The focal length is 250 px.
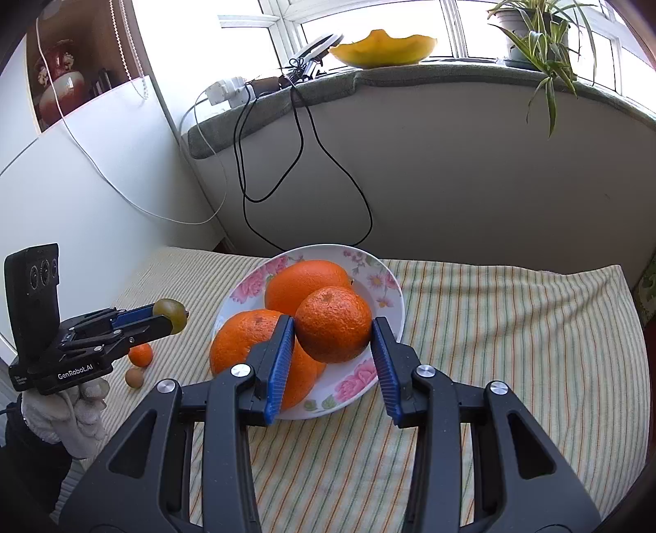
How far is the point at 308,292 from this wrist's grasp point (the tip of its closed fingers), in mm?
60

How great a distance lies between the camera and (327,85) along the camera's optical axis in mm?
321

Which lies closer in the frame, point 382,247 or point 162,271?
point 162,271

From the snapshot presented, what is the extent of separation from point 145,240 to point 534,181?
2.537 ft

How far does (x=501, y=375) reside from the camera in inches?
5.86

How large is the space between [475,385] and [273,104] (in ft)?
1.546

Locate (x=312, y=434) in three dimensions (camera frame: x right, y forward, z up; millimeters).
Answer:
(-14, 161, -136)

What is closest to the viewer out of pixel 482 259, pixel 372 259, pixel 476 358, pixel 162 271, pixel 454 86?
pixel 476 358

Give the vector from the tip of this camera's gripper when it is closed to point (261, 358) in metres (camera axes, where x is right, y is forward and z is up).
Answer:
(-0.026, -0.044, 0.000)

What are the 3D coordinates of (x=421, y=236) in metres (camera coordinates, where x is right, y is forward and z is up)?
(0.176, 0.461, 0.044)

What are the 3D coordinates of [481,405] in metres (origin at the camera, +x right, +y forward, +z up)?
(0.049, 0.060, -0.047)

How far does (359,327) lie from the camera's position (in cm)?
10.7

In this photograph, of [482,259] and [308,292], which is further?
[482,259]

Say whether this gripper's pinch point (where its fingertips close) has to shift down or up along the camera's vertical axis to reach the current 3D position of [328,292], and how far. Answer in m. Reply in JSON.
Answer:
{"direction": "up", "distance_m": 0.021}

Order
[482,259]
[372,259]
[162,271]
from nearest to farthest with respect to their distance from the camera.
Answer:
[372,259] → [162,271] → [482,259]

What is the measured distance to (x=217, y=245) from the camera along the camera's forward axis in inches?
26.28

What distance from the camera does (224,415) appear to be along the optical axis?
56mm

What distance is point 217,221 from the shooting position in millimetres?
659

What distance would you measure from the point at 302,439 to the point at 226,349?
9.6cm

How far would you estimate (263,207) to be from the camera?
0.552m

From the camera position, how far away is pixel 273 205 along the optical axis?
538 millimetres

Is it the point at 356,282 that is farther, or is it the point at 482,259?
the point at 482,259

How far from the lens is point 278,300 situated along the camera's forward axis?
194 millimetres

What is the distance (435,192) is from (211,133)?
1.516ft

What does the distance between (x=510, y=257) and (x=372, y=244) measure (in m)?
0.291

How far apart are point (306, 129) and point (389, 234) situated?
253mm

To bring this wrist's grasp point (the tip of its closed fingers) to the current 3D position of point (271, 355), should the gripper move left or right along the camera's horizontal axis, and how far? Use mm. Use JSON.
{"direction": "left", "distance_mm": 23}
